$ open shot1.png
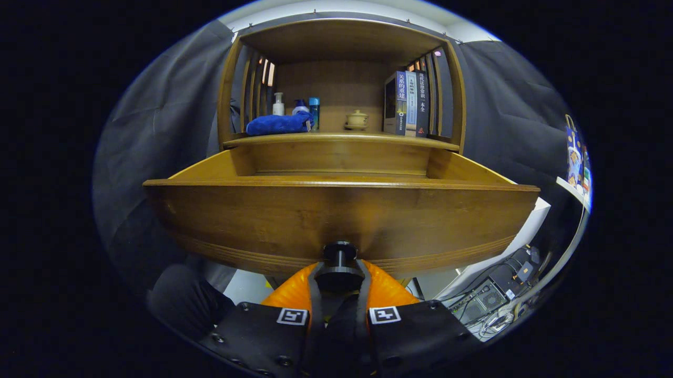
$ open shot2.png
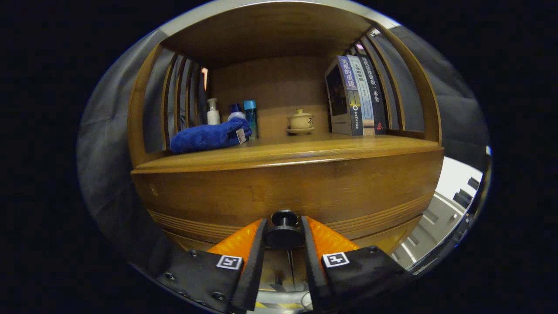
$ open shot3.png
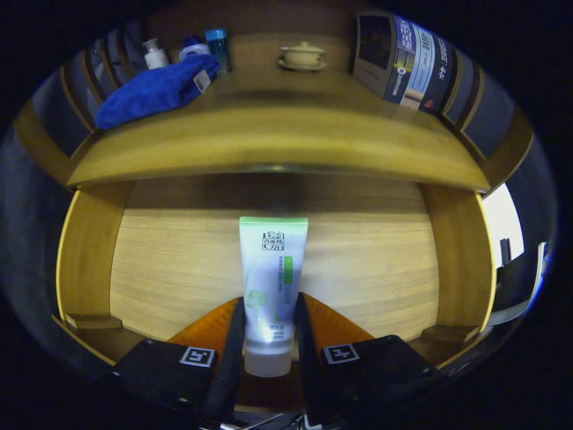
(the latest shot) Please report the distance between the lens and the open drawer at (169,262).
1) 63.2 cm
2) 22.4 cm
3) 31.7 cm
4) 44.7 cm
2
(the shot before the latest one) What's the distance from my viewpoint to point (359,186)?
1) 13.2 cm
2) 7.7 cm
1
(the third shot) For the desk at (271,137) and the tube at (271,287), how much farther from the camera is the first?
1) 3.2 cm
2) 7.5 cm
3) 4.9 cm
3
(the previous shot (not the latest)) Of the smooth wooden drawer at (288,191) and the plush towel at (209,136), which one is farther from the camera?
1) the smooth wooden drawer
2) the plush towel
2
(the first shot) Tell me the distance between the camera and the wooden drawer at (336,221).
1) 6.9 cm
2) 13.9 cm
2
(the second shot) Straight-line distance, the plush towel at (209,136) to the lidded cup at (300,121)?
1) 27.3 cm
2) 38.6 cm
1
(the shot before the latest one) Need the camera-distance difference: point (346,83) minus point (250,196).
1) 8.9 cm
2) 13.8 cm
2
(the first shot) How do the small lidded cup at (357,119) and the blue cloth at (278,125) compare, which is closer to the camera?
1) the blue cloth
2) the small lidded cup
1
